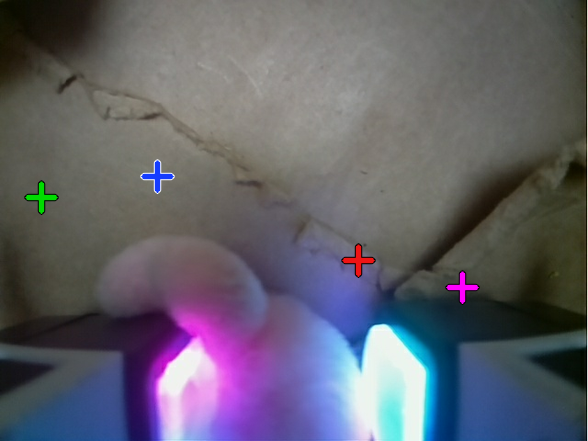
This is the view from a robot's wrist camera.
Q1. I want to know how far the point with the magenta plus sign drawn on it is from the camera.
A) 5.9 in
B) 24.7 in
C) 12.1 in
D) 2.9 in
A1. D

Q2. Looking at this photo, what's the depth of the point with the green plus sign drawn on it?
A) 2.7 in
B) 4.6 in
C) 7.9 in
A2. A

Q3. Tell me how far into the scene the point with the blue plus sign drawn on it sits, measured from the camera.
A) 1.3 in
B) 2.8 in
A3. B

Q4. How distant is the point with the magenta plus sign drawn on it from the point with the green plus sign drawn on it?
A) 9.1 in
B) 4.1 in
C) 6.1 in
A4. B

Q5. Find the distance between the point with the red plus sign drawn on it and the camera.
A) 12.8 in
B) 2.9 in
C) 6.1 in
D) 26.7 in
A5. B

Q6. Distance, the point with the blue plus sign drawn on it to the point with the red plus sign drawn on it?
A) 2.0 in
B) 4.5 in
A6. A

